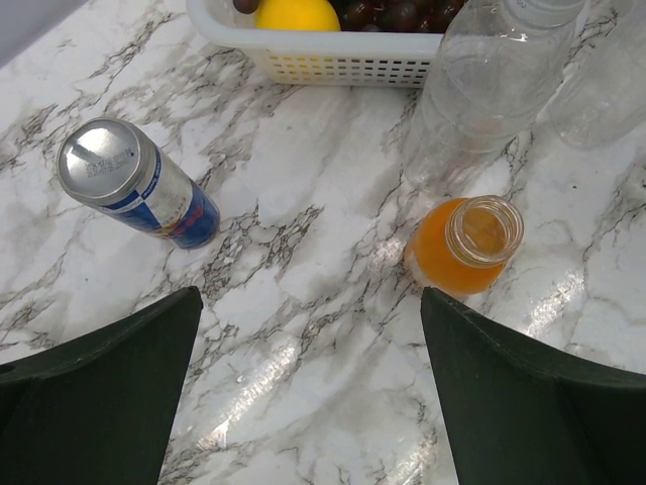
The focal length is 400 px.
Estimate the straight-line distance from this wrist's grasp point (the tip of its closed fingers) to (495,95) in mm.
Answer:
130

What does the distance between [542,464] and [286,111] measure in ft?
1.12

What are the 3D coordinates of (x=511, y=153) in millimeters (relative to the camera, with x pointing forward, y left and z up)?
(341, -161, 82)

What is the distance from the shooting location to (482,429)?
0.09 m

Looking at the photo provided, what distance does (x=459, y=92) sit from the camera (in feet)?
0.65

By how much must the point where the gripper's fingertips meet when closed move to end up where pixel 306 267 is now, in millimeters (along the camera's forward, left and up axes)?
(182, 10, 2)

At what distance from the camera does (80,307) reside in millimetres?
335

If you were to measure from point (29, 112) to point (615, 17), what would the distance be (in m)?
0.56

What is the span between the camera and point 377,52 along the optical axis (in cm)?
25.2

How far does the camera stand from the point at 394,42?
0.822 feet

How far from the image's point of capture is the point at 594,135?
332mm

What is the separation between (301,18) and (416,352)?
27.2 cm

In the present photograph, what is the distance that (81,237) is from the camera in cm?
34.7

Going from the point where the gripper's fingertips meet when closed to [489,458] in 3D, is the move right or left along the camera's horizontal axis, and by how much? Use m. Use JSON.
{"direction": "right", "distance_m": 0.044}

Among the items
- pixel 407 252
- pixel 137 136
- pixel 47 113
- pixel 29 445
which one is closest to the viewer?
pixel 29 445

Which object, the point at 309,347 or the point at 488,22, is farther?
the point at 309,347

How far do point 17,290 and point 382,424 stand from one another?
1.081 feet

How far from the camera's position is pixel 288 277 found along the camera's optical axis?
33.0 cm

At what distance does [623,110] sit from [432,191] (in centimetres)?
15.1

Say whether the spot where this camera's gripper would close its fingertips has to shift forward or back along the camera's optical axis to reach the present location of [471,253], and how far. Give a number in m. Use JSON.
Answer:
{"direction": "forward", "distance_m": 0.068}

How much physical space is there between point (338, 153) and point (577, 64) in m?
0.23

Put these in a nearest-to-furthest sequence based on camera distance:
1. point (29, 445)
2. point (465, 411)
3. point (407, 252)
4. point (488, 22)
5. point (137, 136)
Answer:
point (29, 445) < point (465, 411) < point (488, 22) < point (137, 136) < point (407, 252)

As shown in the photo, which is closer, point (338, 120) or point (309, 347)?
point (309, 347)

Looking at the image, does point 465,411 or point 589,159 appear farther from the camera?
point 589,159

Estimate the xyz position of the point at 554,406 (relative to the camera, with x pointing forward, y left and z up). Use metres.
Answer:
(0.064, -0.037, -0.026)

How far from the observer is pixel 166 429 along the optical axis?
12.0 centimetres

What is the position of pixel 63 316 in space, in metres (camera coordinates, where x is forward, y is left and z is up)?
(0.334, 0.224, -0.059)
